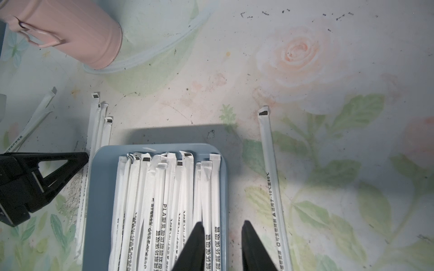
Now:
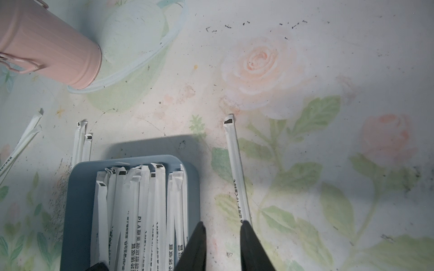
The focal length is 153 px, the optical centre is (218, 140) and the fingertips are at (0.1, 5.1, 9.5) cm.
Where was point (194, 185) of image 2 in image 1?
[224, 176]
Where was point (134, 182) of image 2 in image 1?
[160, 169]
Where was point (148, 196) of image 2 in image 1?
[174, 184]
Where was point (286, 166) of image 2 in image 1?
[323, 162]
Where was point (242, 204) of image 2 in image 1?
[275, 198]
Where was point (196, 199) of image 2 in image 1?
[225, 190]
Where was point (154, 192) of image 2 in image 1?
[181, 180]
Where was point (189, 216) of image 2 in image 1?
[221, 207]
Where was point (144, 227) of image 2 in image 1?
[169, 215]
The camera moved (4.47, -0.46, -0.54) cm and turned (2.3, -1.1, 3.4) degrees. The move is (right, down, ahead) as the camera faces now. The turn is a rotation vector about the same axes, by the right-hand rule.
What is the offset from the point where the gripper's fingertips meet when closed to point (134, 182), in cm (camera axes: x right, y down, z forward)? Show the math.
In image 1: (160, 169)
Lens distortion: small
Corrected for the turn = (160, 169) rotated by (-2.3, 1.1, -3.4) degrees = (165, 179)
Shift in x = 165 − 134 = 31 px
Pixels from centre = 165 − 218 = -53 px
Depth = (focal length × move right − pixels from centre × move ahead) ÷ shift = (153 × 4.47 − (-53) × (-0.54)) ÷ 31 = (683.91 − 28.62) ÷ 31 = 655.29 ÷ 31 = 21.1 cm
Right of the camera ≈ -11.7 cm
Down from the camera ≈ 5.4 cm
Offset = (right, down, depth) − fingertips = (-11.7, 5.4, 21.1) − (0.1, 5.1, 9.5) = (-11.8, 0.3, 11.6) cm
Between the fingers? no
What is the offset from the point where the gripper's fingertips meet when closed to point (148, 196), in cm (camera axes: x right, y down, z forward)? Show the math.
In image 1: (174, 184)
Lens distortion: small
Corrected for the turn = (174, 184) rotated by (-2.3, 1.1, -3.4) degrees = (180, 193)
Shift in x = 180 − 148 = 32 px
Pixels from centre = 180 − 218 = -38 px
Depth = (focal length × move right − pixels from centre × move ahead) ÷ shift = (153 × 4.47 − (-38) × (-0.54)) ÷ 32 = (683.91 − 20.52) ÷ 32 = 663.39 ÷ 32 = 20.7 cm
Right of the camera ≈ -9.6 cm
Down from the camera ≈ 7.2 cm
Offset = (right, down, depth) − fingertips = (-9.6, 7.2, 20.7) − (0.1, 5.1, 9.5) = (-9.7, 2.1, 11.2) cm
Between the fingers? no
